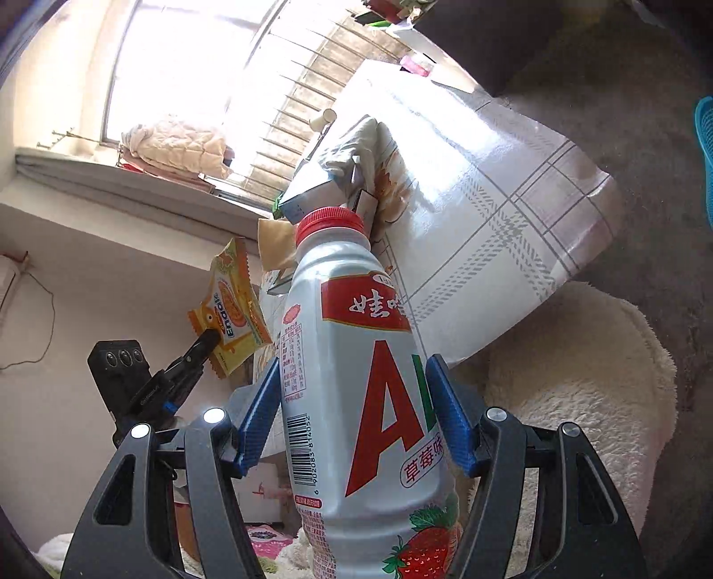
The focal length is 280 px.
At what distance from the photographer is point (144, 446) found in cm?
5.5

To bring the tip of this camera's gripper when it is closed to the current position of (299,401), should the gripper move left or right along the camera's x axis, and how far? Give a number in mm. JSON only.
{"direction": "left", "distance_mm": 20}

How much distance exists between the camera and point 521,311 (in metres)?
0.13

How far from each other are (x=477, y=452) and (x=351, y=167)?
0.931ft

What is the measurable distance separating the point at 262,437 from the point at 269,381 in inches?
0.89

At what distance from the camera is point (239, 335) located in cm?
25.1

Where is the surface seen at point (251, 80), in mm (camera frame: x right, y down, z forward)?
(-826, -1708, 1578)

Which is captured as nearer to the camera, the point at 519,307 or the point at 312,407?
the point at 312,407

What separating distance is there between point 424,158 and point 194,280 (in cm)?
144.1

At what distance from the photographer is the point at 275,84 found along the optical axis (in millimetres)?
1666

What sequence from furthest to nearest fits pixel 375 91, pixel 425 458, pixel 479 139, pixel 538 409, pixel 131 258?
pixel 131 258 → pixel 375 91 → pixel 479 139 → pixel 538 409 → pixel 425 458

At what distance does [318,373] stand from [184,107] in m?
2.60

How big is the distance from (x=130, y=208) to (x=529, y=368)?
68.72 inches

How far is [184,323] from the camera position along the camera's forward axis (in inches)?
61.33

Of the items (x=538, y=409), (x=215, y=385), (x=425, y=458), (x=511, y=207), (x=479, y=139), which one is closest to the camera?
(x=425, y=458)

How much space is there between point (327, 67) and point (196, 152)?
47.51 inches

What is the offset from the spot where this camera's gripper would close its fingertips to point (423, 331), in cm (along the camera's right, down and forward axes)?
(4.7, -1.1, 5.8)

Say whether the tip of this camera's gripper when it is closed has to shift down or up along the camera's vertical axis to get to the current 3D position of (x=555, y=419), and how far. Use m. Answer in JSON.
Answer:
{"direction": "down", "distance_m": 0.032}

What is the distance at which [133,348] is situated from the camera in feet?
0.79

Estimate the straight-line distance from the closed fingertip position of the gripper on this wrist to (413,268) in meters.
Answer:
0.11

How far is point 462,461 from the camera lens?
2.70 inches

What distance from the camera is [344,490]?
0.07 meters

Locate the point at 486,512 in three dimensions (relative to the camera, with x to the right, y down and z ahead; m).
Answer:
(0.029, 0.048, 0.040)

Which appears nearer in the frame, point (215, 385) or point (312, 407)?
point (312, 407)

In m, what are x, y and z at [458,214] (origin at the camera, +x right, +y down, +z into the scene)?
(0.076, -0.059, 0.185)

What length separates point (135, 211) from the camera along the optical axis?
111.6 cm

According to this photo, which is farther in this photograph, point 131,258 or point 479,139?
point 131,258
